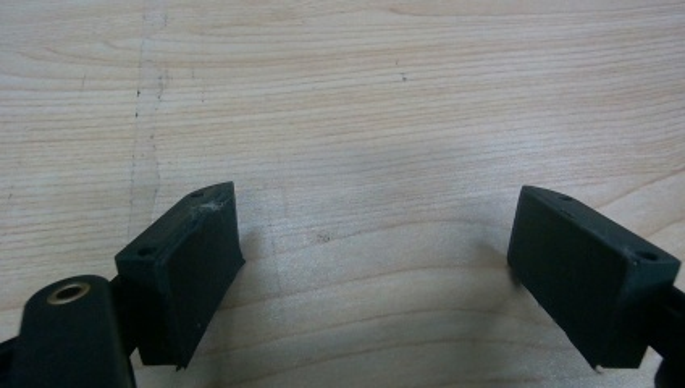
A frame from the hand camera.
Which one's nearer, point [390, 246] or point [273, 28]?

I'd say point [390, 246].

Between point [470, 332] and point [41, 94], what's closest to the camera?

Point [470, 332] is nearer.

Determine whether point [596, 29] is positioned farther from the camera than point [330, 227]. Answer yes or no.

Yes.

What distance is point [467, 359] from the camera at? Use millimeters.

92 mm or so.

